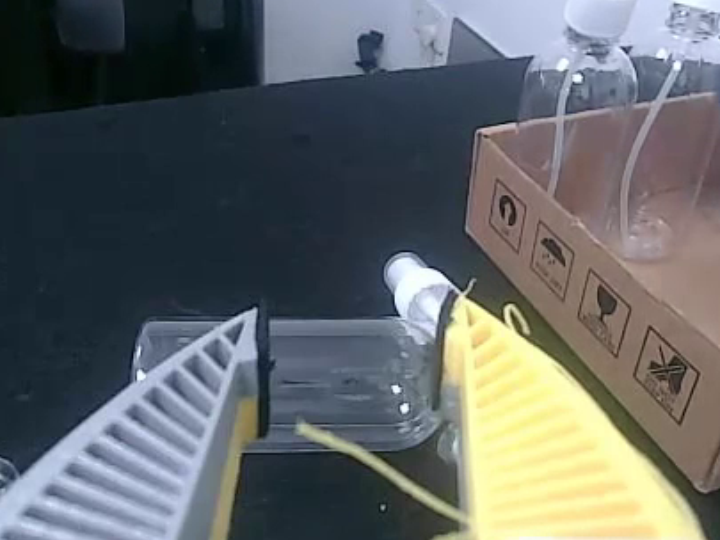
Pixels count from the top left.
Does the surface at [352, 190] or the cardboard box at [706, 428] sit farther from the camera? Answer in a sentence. Between the surface at [352, 190] and the cardboard box at [706, 428], the more distant from the lens is the surface at [352, 190].
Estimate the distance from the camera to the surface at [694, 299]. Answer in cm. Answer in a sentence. As far as I can tell, the surface at [694, 299] is 33.5 cm from the camera.
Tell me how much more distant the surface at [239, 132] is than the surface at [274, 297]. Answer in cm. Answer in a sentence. Taking the surface at [274, 297] as the reference, the surface at [239, 132] is farther away by 10.0 cm.
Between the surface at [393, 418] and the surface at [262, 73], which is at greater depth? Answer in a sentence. Of the surface at [393, 418] and the surface at [262, 73], the one sitting further away is the surface at [262, 73].
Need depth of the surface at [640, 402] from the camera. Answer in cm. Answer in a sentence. Along the camera's viewing axis, the surface at [640, 402] is 27.9 cm out.
